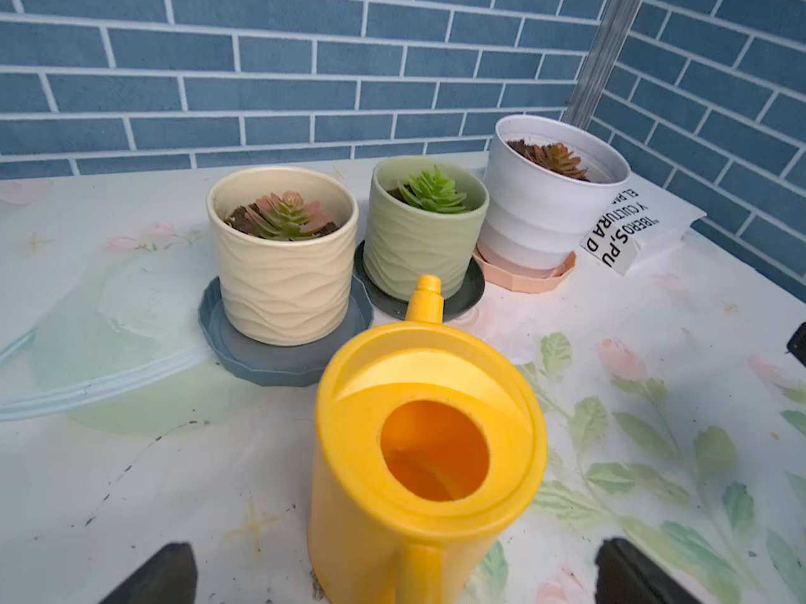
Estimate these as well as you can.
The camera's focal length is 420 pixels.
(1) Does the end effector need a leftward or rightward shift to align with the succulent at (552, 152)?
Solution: right
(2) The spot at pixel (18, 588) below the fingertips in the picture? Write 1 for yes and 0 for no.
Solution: 1
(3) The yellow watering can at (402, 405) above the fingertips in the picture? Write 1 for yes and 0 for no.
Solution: 1
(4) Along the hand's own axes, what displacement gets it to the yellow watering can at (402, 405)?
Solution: 0.3 cm to the right, then 2.1 cm down, then 7.2 cm forward
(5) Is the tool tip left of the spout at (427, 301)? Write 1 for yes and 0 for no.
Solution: 1
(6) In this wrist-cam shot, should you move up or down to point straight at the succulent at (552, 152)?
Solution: up
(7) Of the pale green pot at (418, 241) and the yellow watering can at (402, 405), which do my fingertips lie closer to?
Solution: the yellow watering can
